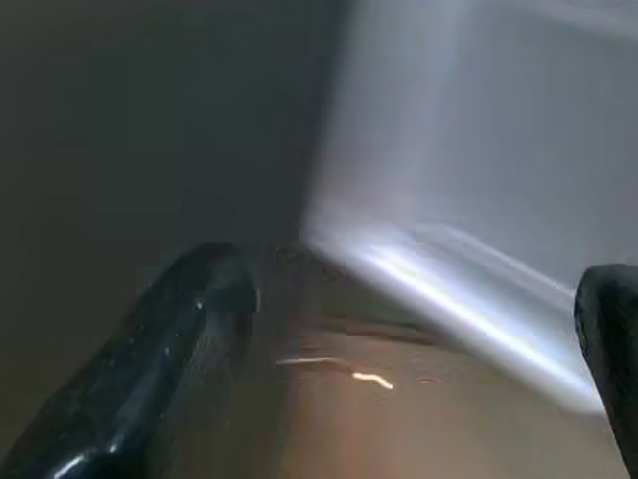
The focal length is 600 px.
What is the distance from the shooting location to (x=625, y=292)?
3.11 inches

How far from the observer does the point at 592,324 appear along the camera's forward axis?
0.286 feet

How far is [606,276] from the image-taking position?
8.4 centimetres

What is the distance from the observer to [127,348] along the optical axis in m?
0.068

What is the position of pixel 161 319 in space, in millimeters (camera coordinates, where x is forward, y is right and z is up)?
(73, -19, -9)

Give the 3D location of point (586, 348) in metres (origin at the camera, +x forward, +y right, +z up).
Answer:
(0.092, 0.043, -0.017)

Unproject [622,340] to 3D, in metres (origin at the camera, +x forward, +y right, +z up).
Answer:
(0.081, 0.043, -0.014)

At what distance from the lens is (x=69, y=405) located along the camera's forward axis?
0.062 m

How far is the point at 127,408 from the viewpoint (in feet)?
0.206

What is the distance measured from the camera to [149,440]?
0.062 metres

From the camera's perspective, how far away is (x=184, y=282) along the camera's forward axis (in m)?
0.080

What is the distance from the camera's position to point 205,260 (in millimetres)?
86
